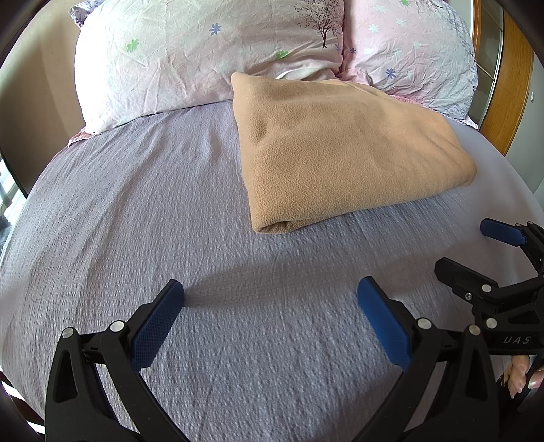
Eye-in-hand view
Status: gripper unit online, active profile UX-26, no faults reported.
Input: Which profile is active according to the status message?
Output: Profile UX-26
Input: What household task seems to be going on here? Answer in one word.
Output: Folding
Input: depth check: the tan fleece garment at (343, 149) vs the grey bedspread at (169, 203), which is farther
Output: The grey bedspread.
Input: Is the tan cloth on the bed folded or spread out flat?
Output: The tan cloth is folded over.
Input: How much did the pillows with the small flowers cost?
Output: Can't tell from the photo.
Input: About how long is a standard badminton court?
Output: A standard badminton court is about 13.4 metres long.
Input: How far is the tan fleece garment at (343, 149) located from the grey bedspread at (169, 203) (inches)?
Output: ~5.7 inches.
